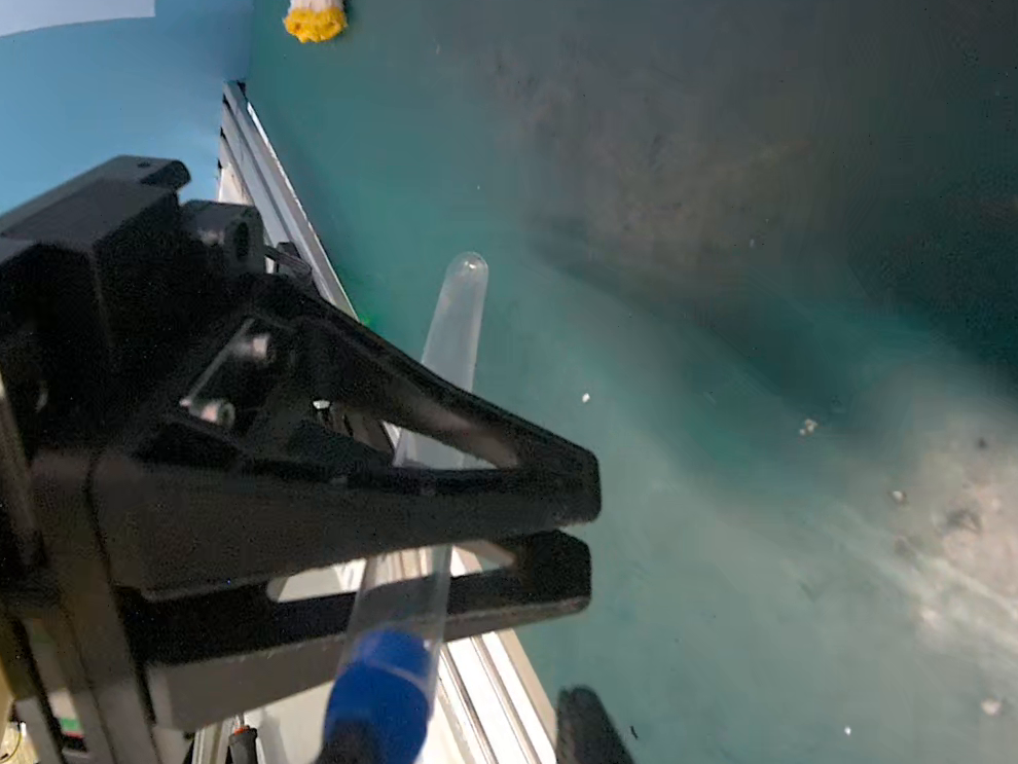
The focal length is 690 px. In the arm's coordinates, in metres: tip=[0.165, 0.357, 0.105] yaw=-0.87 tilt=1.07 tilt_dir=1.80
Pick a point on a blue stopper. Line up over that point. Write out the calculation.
Blue stopper: pixel (385, 680)
Where the gripper would land: (458, 742)
Error right in the image ~ -0.002 m
Error up in the image ~ 0.010 m
Image right, in the arm's axes = (cos(yaw), sin(yaw)) = (cos(-0.87), sin(-0.87)) = (0.645, -0.764)
Image up, in the arm's axes = (-sin(yaw), cos(yaw)) = (0.764, 0.645)
Move = error right * image right + error up * image up = -0.002 * (0.645, -0.764) + 0.010 * (0.764, 0.645) = (0.006, 0.008) m
New position = tip + move = (0.165, 0.357) + (0.006, 0.008) = (0.171, 0.365) m
Distance to move = sqrt(0.006**2 + 0.008**2) = 0.010 m
Lined up before the move (within 0.02 m)? 0.010 < 0.02, so yes
